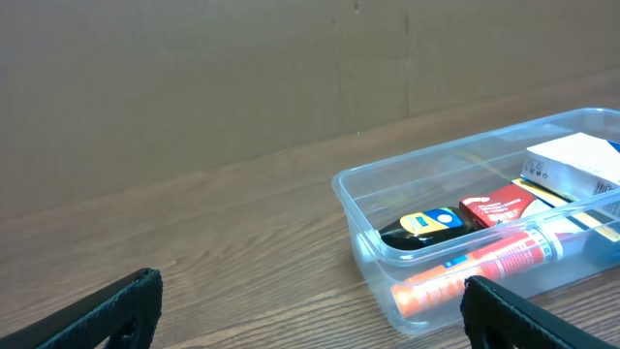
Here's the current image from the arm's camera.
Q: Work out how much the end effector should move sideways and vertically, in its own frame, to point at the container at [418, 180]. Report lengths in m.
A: Right by 0.114m; down by 0.078m
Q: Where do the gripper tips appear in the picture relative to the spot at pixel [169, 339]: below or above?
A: Above
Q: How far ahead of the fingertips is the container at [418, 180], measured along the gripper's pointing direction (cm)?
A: 22.5cm
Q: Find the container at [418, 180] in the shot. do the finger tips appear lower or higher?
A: Lower
